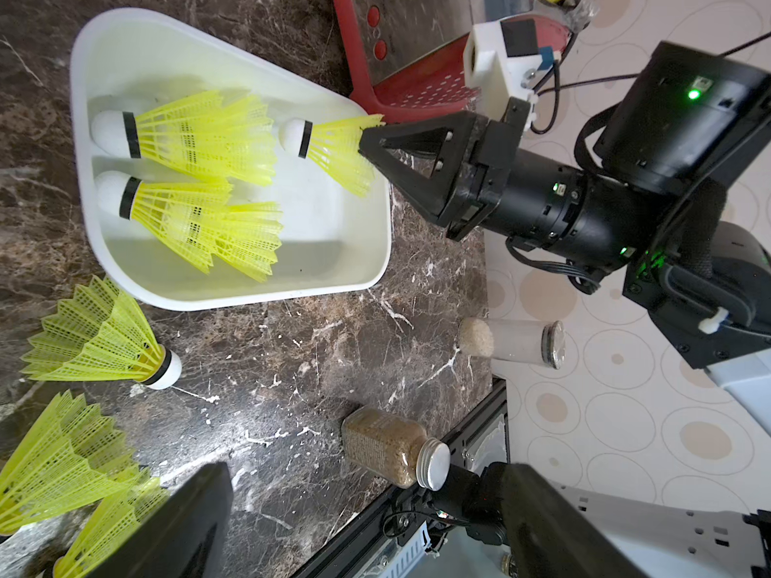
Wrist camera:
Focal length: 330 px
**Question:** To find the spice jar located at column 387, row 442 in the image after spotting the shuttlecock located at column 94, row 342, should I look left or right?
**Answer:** Right.

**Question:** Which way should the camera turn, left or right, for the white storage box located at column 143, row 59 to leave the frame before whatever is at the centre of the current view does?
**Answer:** Right.

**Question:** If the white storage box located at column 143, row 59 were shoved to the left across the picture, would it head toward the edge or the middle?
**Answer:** The edge.

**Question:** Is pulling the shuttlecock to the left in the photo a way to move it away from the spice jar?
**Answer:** Yes.

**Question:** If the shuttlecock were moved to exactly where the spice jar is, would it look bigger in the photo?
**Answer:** No.

